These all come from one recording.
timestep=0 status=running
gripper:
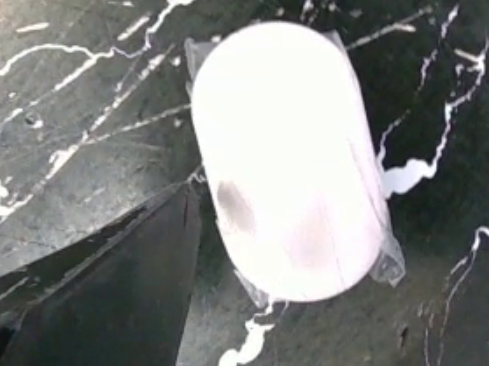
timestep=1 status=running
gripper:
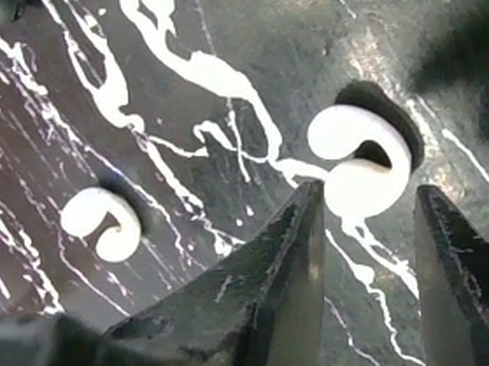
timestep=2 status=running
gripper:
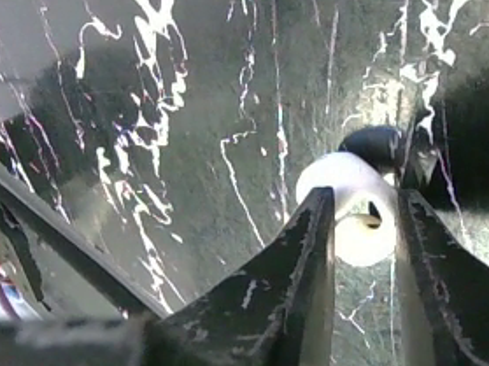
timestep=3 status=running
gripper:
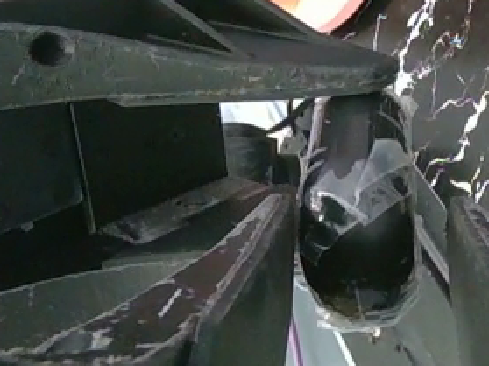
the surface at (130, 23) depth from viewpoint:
198 mm
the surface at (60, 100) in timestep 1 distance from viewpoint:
237 mm
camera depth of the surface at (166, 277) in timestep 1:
268 mm
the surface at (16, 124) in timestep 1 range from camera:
263 mm
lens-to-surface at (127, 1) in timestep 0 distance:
175 mm
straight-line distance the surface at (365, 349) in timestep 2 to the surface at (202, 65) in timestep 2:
95 mm
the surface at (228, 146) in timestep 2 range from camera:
202 mm
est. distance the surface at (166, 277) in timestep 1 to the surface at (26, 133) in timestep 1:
72 mm
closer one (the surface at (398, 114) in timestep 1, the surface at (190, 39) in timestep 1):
the surface at (398, 114) in timestep 1
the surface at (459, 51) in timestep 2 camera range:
117 mm
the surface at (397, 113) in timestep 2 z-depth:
139 mm
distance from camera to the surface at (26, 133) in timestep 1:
262 mm
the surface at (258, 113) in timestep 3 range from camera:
691 mm
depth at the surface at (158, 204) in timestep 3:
226 mm
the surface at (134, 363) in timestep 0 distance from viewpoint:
118 mm
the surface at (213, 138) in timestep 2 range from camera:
207 mm
